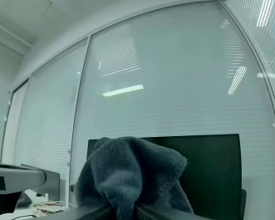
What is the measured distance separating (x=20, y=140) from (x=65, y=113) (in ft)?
3.29

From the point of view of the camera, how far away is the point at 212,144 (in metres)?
0.39

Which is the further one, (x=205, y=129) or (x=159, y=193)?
(x=205, y=129)

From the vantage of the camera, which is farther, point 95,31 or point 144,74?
point 95,31

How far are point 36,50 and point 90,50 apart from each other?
1.80m

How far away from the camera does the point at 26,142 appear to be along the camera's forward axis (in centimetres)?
112.7

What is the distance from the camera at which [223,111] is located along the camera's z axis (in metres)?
0.59

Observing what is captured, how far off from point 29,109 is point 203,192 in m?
1.95

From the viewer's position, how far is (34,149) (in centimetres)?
101.0

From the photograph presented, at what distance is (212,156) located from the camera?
0.37 meters

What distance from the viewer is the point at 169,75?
77.3 cm

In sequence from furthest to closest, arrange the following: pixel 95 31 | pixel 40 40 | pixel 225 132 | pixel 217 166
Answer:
pixel 40 40 → pixel 95 31 → pixel 225 132 → pixel 217 166

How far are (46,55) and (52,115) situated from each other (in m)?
1.20

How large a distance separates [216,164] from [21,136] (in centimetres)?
196.3

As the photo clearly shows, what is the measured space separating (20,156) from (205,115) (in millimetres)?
1941

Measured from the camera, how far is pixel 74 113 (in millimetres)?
923

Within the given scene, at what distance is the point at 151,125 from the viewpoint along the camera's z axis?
0.69m

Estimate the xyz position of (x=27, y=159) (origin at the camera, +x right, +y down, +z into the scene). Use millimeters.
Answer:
(-1225, 498, 1012)

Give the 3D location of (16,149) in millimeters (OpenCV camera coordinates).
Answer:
(-1651, 456, 1193)

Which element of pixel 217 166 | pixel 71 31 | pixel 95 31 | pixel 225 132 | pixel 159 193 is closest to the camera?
pixel 159 193

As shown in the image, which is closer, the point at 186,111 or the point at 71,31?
the point at 186,111

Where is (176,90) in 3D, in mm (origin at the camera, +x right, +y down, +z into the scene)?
(222, -117, 722)

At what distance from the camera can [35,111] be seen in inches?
48.62
